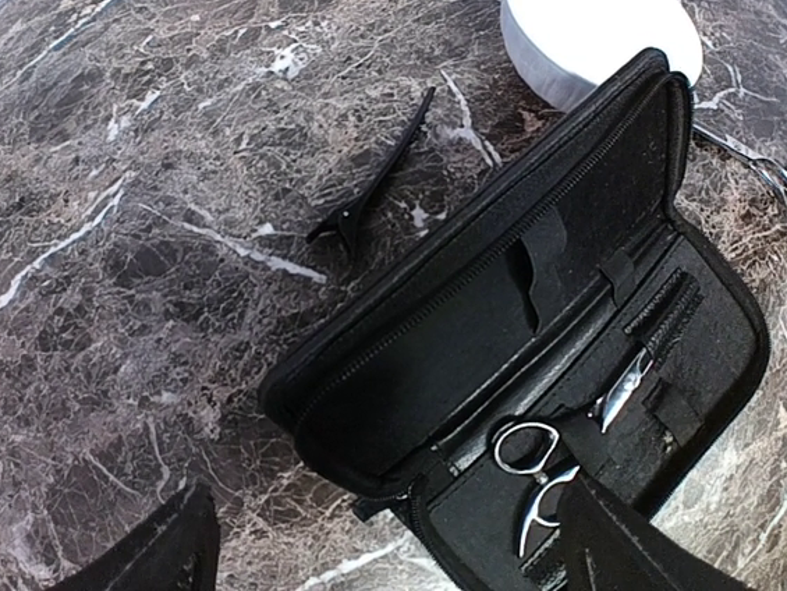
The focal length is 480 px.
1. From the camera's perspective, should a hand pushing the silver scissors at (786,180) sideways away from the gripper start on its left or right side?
left
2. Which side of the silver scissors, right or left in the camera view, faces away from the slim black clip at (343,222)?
right
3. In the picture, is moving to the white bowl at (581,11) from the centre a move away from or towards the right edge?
towards
